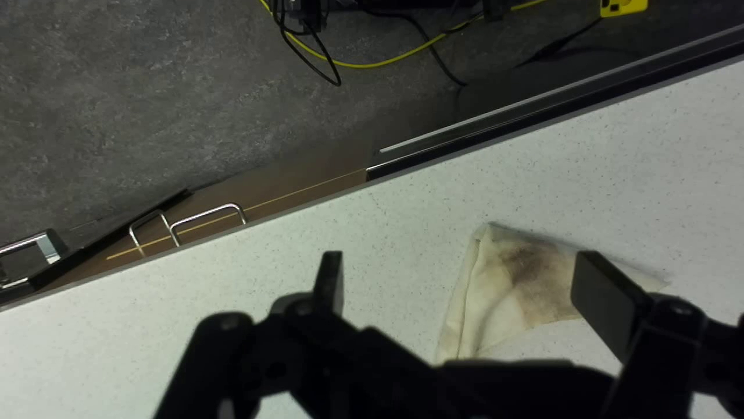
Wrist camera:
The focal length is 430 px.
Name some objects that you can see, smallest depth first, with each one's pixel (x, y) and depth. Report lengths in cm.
- stained white cloth: [510, 282]; 45.0 cm
- black cable: [553, 48]; 126.0 cm

